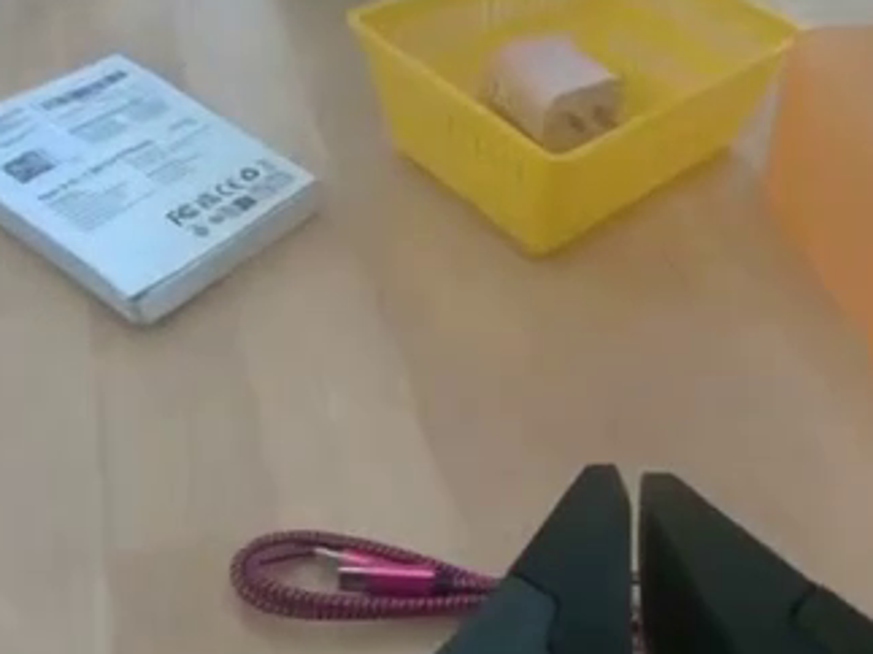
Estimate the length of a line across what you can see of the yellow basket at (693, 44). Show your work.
True span ≈ 16.4 cm
Edges: (400, 150), (772, 11)
Span in pixels = √((772 - 400)² + (150 - 11)²) = 397 px
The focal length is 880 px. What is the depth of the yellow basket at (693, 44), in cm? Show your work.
Distance = focal length × true span / span in pixels = 880 × 16.4 / 397 = 36.4 cm
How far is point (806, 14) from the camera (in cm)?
49.3
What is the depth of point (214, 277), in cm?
30.2
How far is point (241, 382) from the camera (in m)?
0.28
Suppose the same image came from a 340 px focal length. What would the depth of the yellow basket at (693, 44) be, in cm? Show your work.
Distance = focal length × true span / span in pixels = 340 × 16.4 / 397 = 14.0 cm
